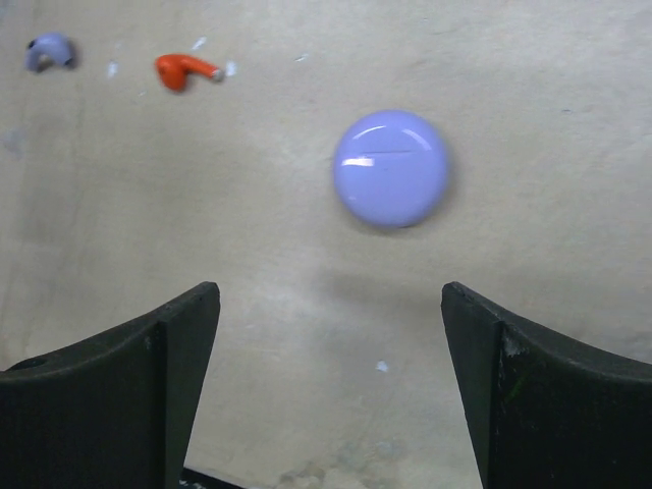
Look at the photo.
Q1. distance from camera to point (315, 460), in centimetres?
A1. Roughly 21.7 cm.

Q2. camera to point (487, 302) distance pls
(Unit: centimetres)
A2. Roughly 12.0 cm.

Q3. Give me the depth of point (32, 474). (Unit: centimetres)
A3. Roughly 6.3 cm.

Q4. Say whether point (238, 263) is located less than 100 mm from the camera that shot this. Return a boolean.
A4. False

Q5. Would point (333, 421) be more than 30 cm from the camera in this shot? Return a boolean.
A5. False

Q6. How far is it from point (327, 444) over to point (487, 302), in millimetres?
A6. Roughly 138 mm.

